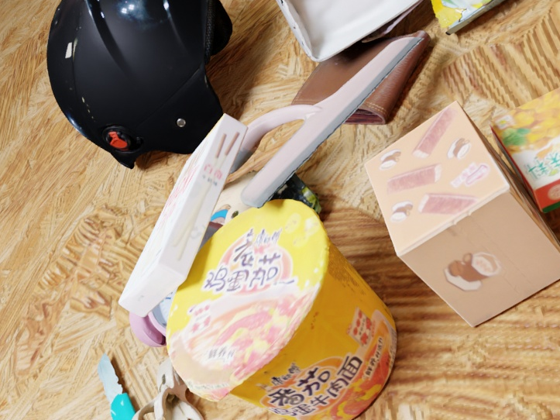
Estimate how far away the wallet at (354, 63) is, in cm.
70.4
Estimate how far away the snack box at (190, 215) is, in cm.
57.0
